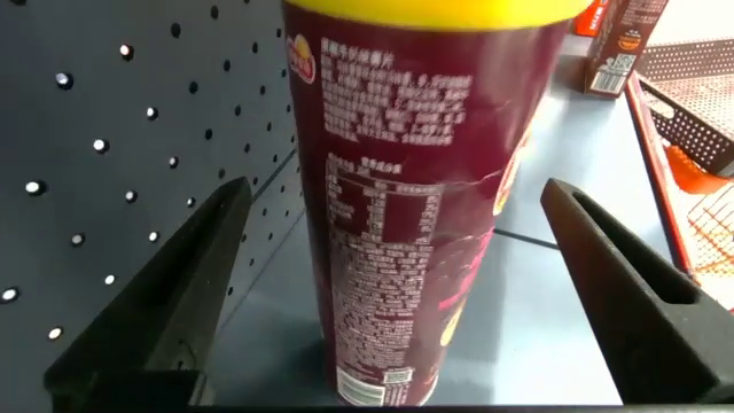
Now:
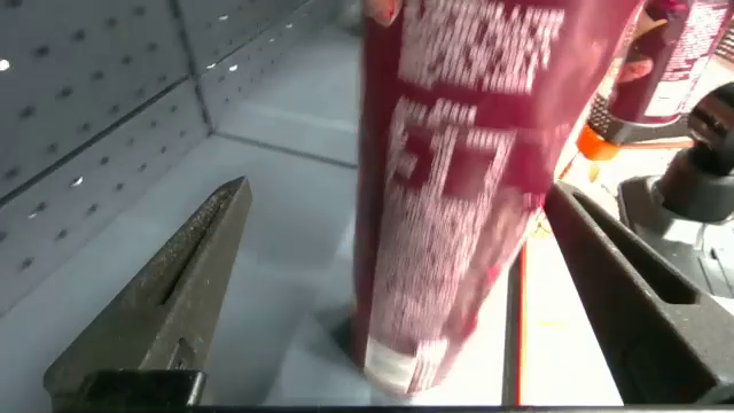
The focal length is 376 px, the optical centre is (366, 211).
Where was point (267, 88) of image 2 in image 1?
hidden
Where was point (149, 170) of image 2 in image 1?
[276, 238]
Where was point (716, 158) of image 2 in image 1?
out of view
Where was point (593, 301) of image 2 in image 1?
on the gripper
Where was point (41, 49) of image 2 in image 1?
[208, 133]
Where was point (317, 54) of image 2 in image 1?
hidden
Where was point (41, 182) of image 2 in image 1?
hidden
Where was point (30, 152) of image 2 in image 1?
hidden
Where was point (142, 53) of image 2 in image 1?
[281, 117]
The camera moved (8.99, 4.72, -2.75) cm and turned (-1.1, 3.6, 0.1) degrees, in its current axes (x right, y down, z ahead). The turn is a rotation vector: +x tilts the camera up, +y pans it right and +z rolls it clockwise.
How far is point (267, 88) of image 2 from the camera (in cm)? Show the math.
In image 1: hidden, so can't triangulate
Estimated depth ≈ 39.6 cm
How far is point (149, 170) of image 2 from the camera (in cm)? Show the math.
In image 1: (276, 238)
Lens distortion: small
With the camera's turn undone = (276, 238) rotated by (1.1, -3.6, -0.1) degrees = (251, 231)
Disparity in x = 251 - 149 = 102 px
Pixels from centre = 251 - 366 = -115 px
Depth = (focal length · move right - pixels from centre · move ahead) / disparity = (376 · 8.99 - (-115) · (-2.75)) / 102 = (3380.24 - 316.25) / 102 = 3063.99 / 102 = 30.0 cm
